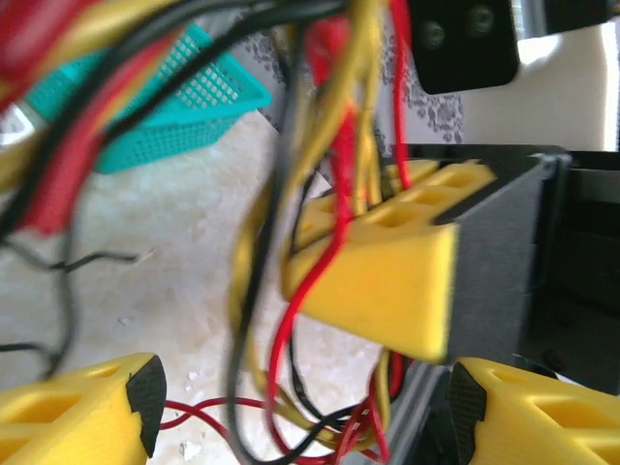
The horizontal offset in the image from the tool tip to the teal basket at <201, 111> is 10.9 cm to the left.
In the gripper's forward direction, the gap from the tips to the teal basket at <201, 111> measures 33.7 cm.
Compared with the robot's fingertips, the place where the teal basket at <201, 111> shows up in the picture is higher.
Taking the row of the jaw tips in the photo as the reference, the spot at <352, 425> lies below it.
